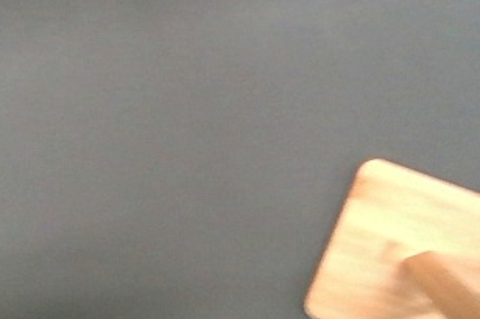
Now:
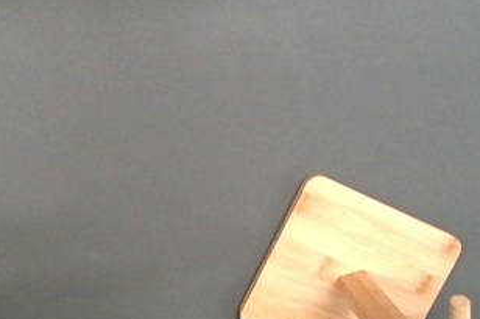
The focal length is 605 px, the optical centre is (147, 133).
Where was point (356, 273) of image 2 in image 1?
[421, 254]
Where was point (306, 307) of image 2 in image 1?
[372, 292]
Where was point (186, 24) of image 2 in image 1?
[227, 21]
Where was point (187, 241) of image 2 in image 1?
[247, 235]
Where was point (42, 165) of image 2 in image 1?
[100, 171]
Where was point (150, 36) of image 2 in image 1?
[193, 37]
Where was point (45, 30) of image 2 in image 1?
[92, 41]
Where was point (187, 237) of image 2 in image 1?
[247, 230]
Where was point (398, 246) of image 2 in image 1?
[463, 224]
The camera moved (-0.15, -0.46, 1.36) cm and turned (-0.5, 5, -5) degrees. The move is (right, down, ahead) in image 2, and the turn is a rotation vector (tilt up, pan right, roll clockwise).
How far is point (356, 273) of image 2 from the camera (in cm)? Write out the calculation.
In image 1: (421, 254)
Lens distortion: small
Corrected for the turn = (421, 254) rotated by (0.5, -5, 5) degrees = (349, 265)
Disparity in y = 265 - 273 = -8 px, too small to triangulate
Depth by eye ~ 55.5 cm
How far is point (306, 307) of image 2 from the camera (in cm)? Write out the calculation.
In image 1: (372, 292)
Lens distortion: small
Corrected for the turn = (372, 292) rotated by (0.5, -5, 5) degrees = (299, 298)
Disparity in y = 298 - 307 = -9 px, too small to triangulate
Depth by eye ~ 56.4 cm
